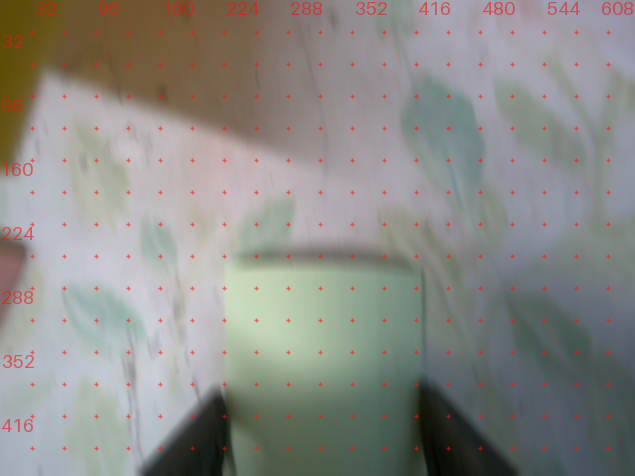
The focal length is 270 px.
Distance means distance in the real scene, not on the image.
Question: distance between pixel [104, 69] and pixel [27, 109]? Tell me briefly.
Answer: Just about 35 millimetres.

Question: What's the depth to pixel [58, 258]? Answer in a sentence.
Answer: Its depth is about 104 millimetres.

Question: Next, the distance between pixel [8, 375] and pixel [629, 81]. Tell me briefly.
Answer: 264 millimetres or so.

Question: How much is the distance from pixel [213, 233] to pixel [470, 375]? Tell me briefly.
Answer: approx 107 millimetres

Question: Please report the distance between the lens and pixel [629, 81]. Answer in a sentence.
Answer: I'd estimate 109 millimetres.

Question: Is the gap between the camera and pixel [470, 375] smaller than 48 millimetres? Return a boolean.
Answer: false

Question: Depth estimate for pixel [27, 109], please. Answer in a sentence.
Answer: It's about 112 millimetres away.

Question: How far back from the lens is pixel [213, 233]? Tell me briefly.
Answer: Around 104 millimetres.

